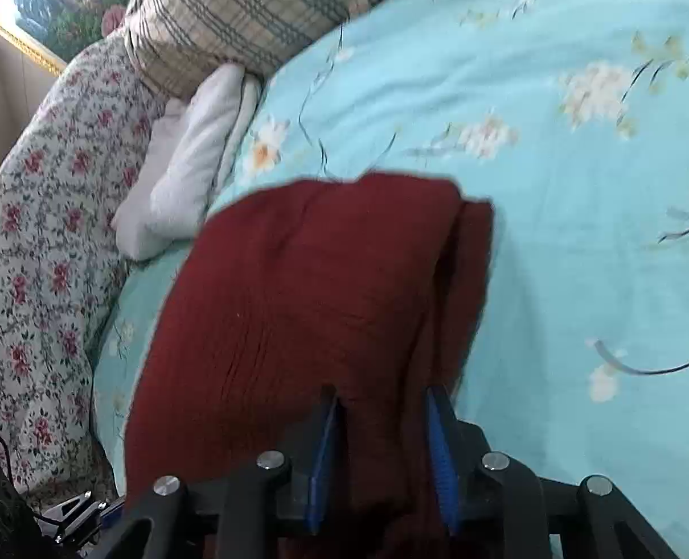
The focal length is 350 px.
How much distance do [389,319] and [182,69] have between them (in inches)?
28.28

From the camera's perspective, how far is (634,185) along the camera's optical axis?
132 millimetres

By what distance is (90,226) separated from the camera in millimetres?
546

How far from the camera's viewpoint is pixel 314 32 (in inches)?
17.11

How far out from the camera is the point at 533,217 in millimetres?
164

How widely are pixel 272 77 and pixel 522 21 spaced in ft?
1.411

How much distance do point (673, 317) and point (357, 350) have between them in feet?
0.442

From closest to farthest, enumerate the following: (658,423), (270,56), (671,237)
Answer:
1. (658,423)
2. (671,237)
3. (270,56)

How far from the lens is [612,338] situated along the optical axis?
0.112 meters

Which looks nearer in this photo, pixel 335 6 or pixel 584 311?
pixel 584 311

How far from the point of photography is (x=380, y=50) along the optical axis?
0.339 meters

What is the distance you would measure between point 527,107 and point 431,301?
16.2 centimetres

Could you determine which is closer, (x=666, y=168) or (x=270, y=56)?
(x=666, y=168)

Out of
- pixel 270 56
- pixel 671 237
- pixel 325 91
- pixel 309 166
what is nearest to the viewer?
pixel 671 237

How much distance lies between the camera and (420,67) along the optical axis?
0.921 ft

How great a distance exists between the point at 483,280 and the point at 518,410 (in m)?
0.065

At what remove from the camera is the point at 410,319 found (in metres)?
0.143

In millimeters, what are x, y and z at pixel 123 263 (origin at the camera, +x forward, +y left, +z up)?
(627, 461, 42)

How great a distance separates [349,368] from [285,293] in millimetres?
48

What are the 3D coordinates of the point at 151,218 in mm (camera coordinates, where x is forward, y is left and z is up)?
(498, 312, 102)

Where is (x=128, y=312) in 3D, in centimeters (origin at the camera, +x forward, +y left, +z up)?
(56.3, 40.5, -5.3)

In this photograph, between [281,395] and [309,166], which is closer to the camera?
[281,395]

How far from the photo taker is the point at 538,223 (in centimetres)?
16.1
